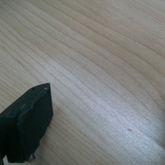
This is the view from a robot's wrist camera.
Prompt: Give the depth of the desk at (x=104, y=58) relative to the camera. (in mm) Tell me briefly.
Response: Looks like 122 millimeters.

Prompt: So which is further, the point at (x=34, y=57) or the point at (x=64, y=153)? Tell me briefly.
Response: The point at (x=34, y=57) is deeper.

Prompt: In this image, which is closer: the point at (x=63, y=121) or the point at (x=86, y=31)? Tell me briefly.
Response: the point at (x=63, y=121)

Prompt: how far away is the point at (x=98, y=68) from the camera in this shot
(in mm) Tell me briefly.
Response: Roughly 118 millimeters.

